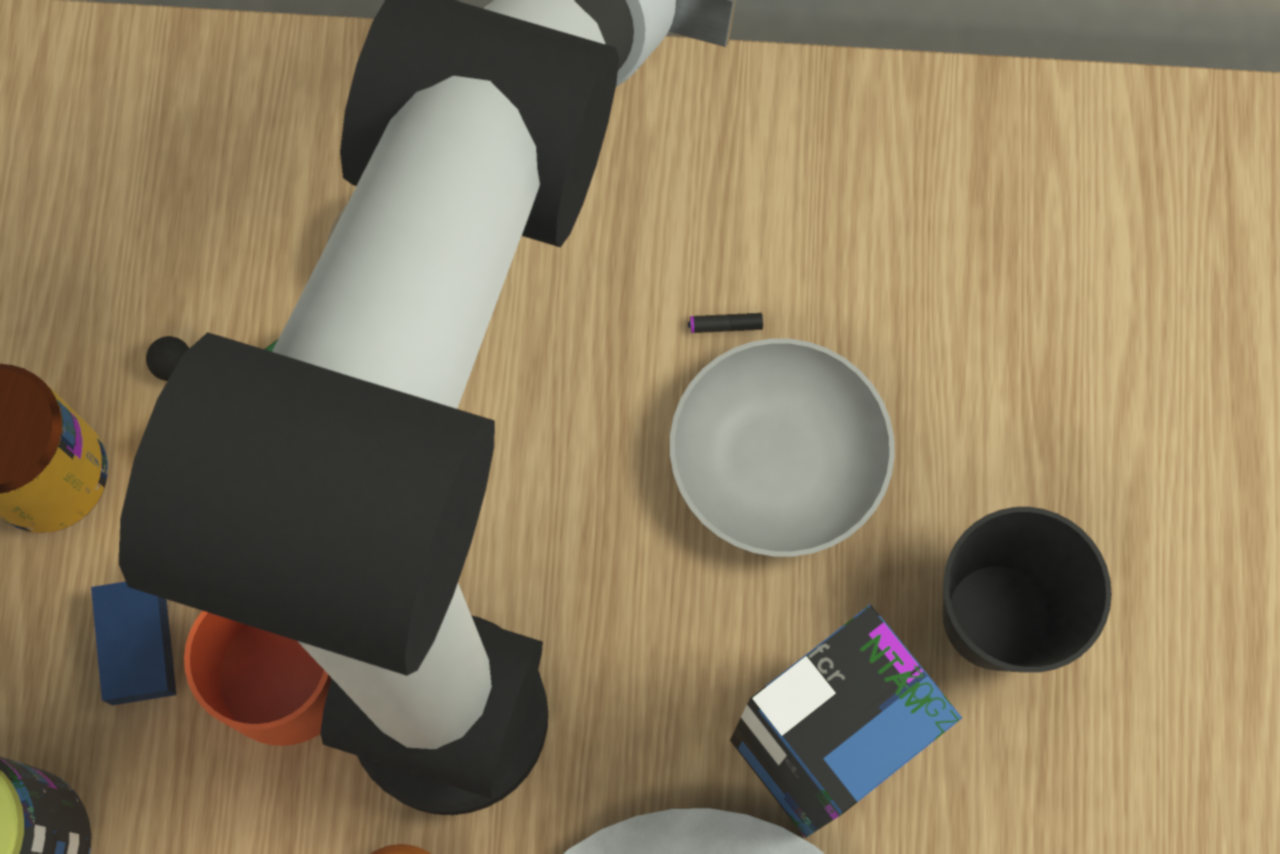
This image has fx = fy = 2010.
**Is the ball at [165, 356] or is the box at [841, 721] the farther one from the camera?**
the ball

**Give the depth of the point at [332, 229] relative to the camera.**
roughly 1.204 metres

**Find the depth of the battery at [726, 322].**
roughly 1.214 metres

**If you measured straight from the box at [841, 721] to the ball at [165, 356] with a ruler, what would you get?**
roughly 0.476 metres

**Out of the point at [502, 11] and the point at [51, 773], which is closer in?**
the point at [502, 11]

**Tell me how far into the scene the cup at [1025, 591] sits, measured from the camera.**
roughly 1.180 metres

